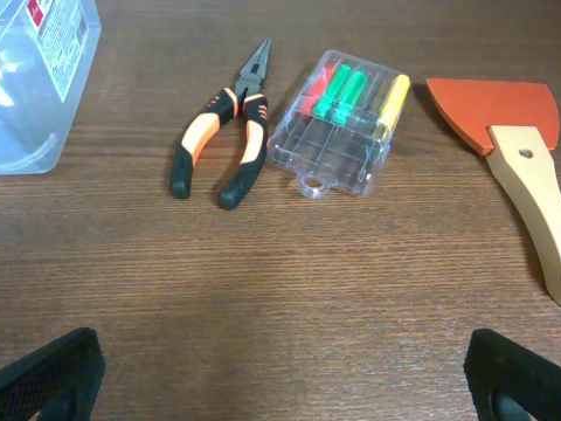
the wooden-handled orange scraper at pixel (518,164) range from camera (centimetres): 24.3
point (492,209) camera depth (centimetres): 24.3
point (111,370) or point (9,220) in front: point (111,370)
point (236,119) z distance from camera (centimetres): 27.3
